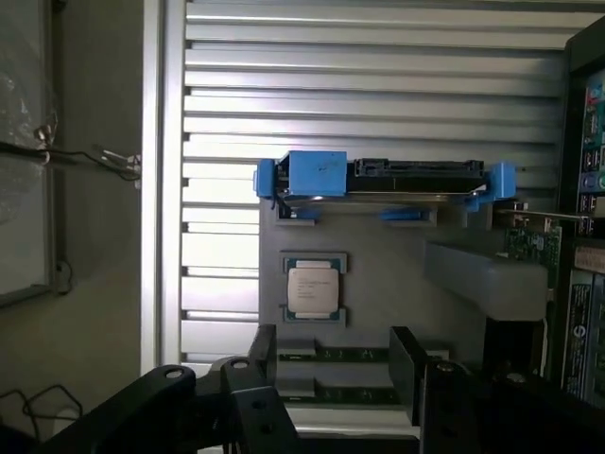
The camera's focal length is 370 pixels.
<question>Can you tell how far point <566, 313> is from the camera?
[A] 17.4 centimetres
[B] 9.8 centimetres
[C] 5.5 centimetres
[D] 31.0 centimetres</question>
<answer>[D]</answer>
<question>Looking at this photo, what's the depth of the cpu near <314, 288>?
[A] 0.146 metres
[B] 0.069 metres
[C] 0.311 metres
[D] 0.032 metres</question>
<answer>[C]</answer>
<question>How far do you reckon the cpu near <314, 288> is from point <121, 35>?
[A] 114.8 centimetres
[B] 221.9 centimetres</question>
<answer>[A]</answer>
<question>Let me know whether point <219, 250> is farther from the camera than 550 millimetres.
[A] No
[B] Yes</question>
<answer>[A]</answer>
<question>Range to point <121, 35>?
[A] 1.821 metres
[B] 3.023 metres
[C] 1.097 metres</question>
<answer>[C]</answer>
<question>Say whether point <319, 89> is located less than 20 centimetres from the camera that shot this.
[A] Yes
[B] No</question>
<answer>[B]</answer>
